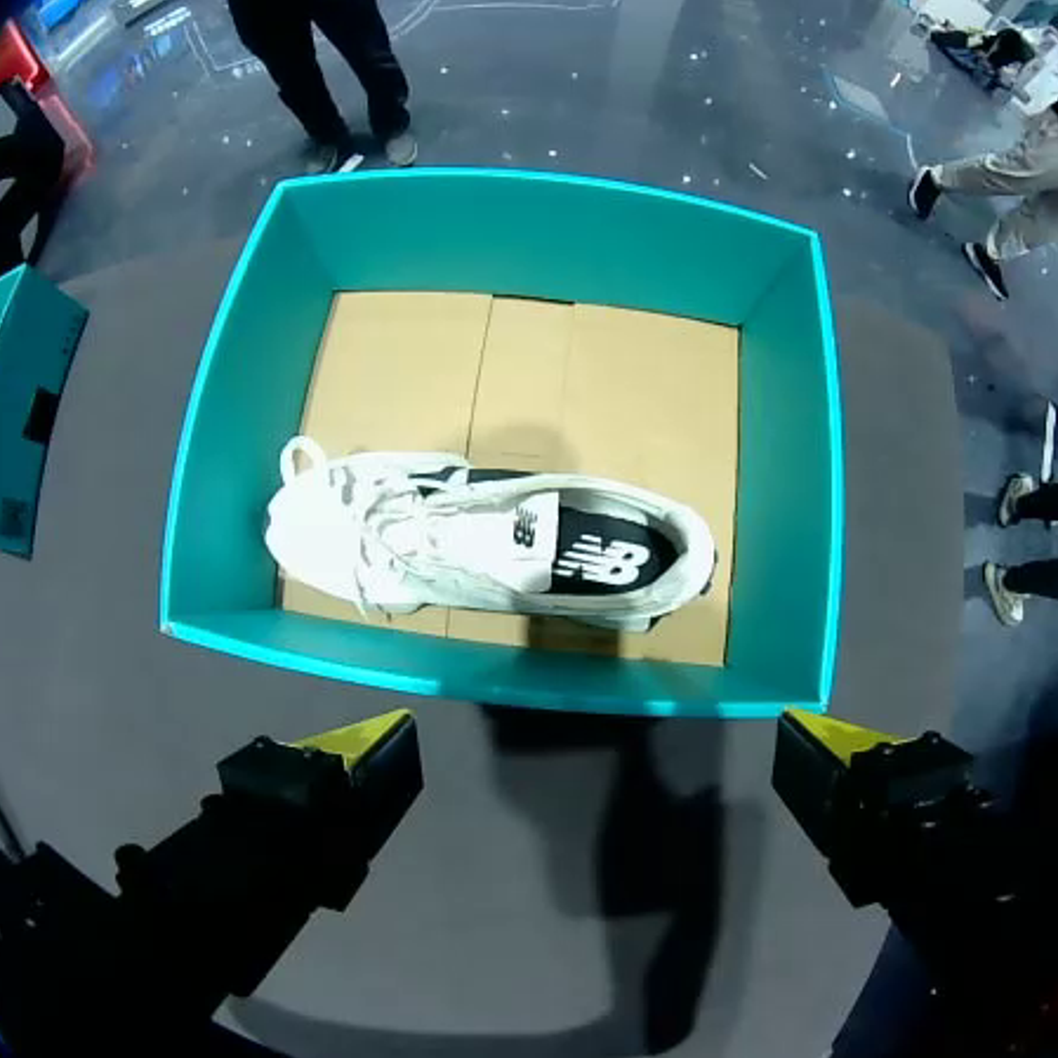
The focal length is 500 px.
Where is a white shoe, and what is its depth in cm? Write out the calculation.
Pixel: (503, 540)
Edge pixels: (484, 611), (498, 475)
Size in the image = √((498 - 484)² + (611 - 475)²) = 137 px
Actual size ≈ 7.5 cm
Depth = focal length × actual size / size in the image = 500 × 7.5 / 137 = 27.4 cm
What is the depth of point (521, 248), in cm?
31.4
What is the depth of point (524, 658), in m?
0.31
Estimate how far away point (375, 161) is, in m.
1.21
